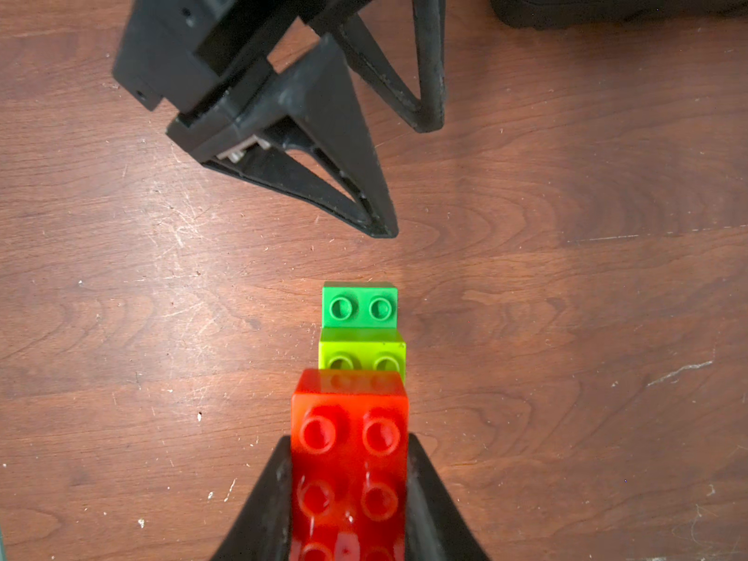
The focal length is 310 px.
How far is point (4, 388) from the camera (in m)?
0.23
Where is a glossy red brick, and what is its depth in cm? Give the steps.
Pixel: (348, 406)
Edge pixels: (292, 465), (406, 466)
Size in the image = √((406 − 292)² + (466 − 465)²) = 114 px
True size ≈ 3.0 cm
Distance from the camera = focal length × true size ÷ size in the image = 310 × 3.0 ÷ 114 = 8.2 cm
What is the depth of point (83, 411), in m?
0.23
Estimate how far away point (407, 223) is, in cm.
22.3
